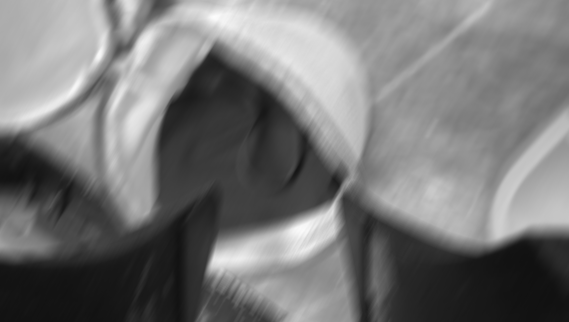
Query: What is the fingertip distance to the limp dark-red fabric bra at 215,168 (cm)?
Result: It's 8.2 cm.
